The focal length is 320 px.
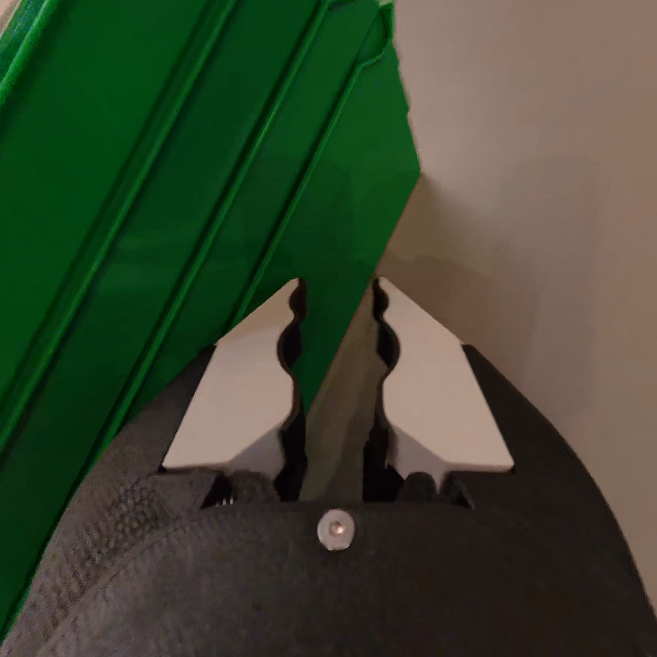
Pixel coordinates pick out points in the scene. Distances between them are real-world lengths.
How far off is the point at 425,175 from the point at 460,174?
0.081 ft

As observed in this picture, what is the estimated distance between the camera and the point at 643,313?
0.456 feet

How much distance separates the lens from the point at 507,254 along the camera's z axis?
176mm

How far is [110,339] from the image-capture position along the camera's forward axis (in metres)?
0.102

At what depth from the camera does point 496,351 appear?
169mm

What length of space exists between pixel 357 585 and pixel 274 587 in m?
0.011

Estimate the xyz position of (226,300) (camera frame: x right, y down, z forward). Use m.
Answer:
(-0.040, -0.012, 0.127)

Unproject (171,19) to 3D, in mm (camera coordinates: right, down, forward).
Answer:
(-40, -79, 78)

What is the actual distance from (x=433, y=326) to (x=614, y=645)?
0.238ft

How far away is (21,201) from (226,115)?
0.059 meters

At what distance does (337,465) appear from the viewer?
20.3 centimetres

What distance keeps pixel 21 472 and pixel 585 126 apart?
29.5 centimetres

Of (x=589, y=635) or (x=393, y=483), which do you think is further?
(x=393, y=483)

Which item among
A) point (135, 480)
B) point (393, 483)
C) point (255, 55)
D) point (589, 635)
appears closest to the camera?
point (589, 635)

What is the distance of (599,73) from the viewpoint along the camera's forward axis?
0.170 meters

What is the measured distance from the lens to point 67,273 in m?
0.086

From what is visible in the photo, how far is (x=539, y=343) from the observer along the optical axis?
0.158m

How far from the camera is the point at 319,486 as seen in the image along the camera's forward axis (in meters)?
0.206

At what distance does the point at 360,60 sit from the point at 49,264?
13.9 cm

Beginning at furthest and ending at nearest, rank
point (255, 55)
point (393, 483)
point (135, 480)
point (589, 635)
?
point (393, 483), point (255, 55), point (135, 480), point (589, 635)

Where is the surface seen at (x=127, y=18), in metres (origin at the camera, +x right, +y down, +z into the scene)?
(-0.047, -0.073, 0.072)

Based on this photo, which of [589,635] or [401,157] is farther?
[401,157]
